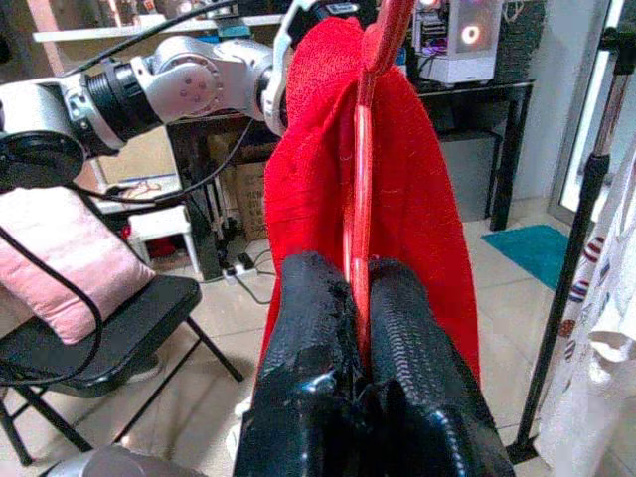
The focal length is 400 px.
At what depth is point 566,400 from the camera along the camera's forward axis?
69.2cm

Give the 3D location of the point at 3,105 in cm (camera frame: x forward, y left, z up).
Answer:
(29.0, 22.8, 9.3)

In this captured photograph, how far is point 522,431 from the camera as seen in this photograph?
2.788 feet

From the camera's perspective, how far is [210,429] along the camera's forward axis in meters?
1.025

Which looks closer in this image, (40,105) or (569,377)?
(40,105)

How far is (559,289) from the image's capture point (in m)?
0.718

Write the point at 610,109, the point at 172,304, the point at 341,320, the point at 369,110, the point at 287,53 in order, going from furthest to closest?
the point at 172,304 > the point at 610,109 > the point at 287,53 > the point at 369,110 > the point at 341,320

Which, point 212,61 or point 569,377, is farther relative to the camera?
point 569,377

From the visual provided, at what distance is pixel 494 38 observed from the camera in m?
1.318

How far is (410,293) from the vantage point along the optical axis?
0.076m

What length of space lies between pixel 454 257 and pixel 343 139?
0.181 feet

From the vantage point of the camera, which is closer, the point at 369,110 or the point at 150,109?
the point at 369,110

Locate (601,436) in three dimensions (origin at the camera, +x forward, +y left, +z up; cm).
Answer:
(64.6, -46.0, -32.8)

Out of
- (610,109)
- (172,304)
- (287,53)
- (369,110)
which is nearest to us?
(369,110)

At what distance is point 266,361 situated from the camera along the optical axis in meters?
0.062

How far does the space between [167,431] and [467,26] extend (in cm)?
149.8

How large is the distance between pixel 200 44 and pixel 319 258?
31.5cm

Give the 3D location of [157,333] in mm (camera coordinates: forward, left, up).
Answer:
(904, 363, -225)

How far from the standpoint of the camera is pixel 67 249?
0.902m

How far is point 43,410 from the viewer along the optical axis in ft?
2.983

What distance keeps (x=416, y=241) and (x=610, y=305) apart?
494 millimetres

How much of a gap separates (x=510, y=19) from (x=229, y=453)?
156.4 centimetres
